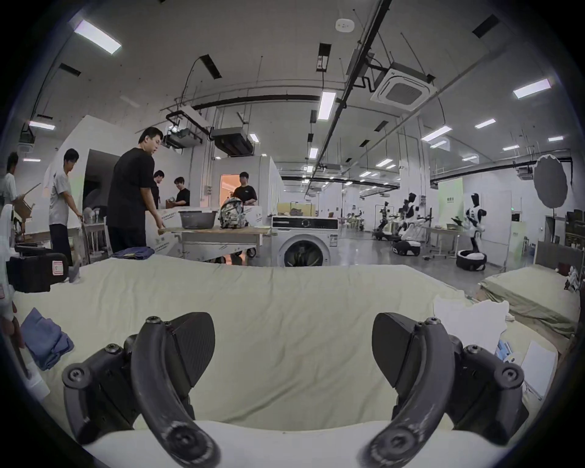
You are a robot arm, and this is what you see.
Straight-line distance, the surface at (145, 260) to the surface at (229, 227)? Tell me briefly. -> They're about 0.76 m apart.
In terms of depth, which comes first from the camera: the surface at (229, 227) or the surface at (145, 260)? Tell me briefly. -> The surface at (145, 260) is closer.
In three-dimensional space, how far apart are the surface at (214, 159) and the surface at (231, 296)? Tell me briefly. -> approx 7.05 m
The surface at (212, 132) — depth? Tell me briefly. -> That's 4.58 m.
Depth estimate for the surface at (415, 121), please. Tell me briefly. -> Roughly 4.89 m.
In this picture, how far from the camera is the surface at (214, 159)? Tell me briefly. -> Estimated at 6.13 m.
